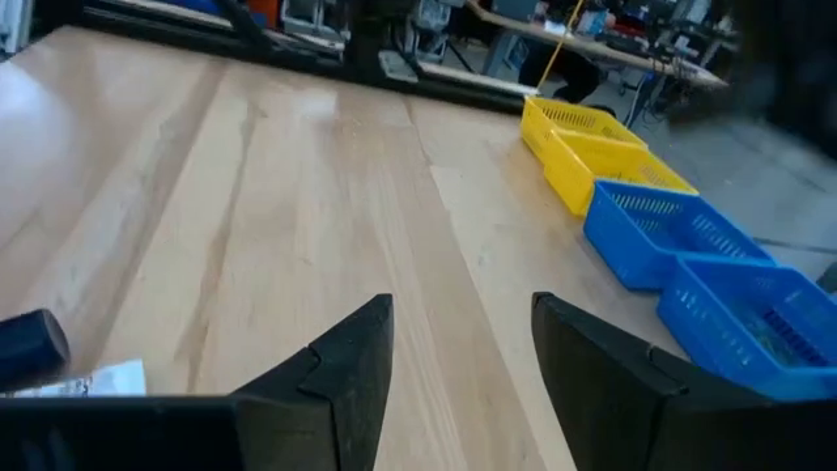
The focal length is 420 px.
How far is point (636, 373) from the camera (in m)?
0.063
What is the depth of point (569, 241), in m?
0.439
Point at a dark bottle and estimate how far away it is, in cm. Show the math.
Position in the image: (26, 343)
Endpoints: (35, 310), (35, 386)
Span in pixels = 386 - 310 = 76 px
Real span ≈ 3.4 cm
Depth = focal length · real span / span in pixels = 420 · 3.4 / 76 = 18.8 cm
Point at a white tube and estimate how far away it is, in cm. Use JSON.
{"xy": [96, 380], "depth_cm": 19.5}
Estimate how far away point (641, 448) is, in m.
0.061
